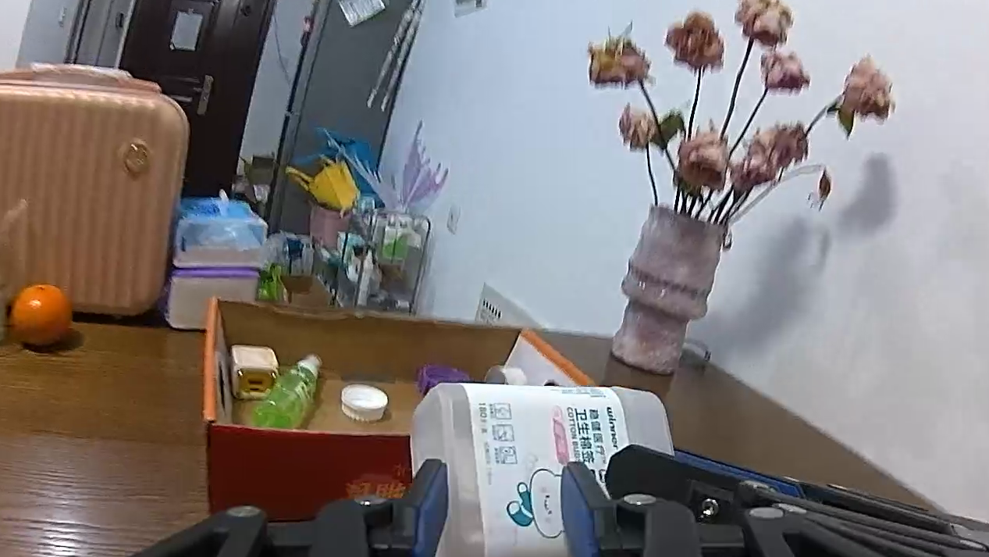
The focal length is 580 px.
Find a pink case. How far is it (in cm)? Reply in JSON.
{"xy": [55, 186], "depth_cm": 42.6}
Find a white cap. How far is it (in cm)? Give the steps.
Position in the image: (364, 402)
Edge pixels: (340, 403), (389, 403)
Size in pixels = 389 − 340 = 49 px
Real size ≈ 4.2 cm
Depth = focal length × real size ÷ size in pixels = 580 × 4.2 ÷ 49 = 49.7 cm
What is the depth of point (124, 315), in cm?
52.4
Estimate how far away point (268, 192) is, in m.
3.40
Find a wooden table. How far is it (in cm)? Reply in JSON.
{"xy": [44, 459], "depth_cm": 29.5}
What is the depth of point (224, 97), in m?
3.98
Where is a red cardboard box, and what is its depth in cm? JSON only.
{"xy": [293, 475], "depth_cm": 32.6}
